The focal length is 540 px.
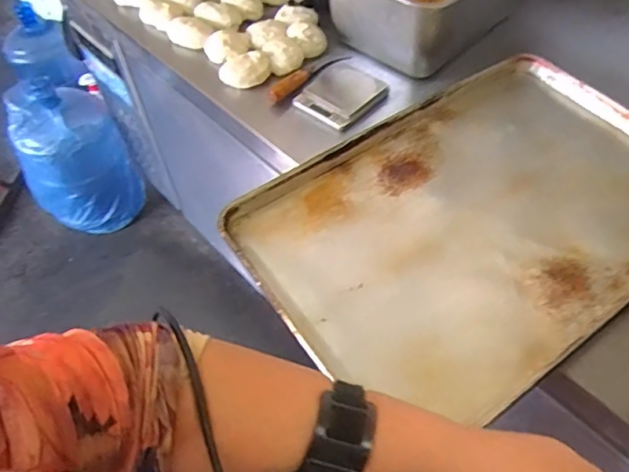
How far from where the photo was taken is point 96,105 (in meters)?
1.522

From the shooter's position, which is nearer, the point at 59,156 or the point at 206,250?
the point at 59,156

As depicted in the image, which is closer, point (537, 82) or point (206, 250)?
point (537, 82)

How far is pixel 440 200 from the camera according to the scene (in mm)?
730

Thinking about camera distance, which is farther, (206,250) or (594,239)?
(206,250)

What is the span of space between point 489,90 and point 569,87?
0.129m

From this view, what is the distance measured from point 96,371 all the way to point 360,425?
6.02 inches

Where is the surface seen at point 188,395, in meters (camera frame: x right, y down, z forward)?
(-0.073, 0.093, 0.326)

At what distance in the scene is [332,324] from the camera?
2.099ft

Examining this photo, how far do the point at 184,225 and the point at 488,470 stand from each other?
1483 mm

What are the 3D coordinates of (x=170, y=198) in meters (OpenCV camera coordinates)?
(-0.427, -0.114, 1.643)

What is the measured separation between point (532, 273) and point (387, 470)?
414mm

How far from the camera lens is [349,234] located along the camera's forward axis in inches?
28.24

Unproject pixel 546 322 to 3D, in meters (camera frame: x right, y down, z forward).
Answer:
(0.269, 0.100, 0.621)

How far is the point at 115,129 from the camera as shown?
1.548 metres

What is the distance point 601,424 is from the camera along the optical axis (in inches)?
22.55

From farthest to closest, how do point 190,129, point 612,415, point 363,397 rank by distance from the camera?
point 190,129 → point 612,415 → point 363,397

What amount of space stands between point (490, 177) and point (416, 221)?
0.436ft

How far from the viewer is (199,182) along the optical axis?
148.0cm

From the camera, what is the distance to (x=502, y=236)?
691 millimetres

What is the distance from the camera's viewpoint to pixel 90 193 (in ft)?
5.327

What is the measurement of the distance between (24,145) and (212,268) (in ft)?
1.987

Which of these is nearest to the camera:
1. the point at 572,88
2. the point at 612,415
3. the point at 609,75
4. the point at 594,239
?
the point at 612,415
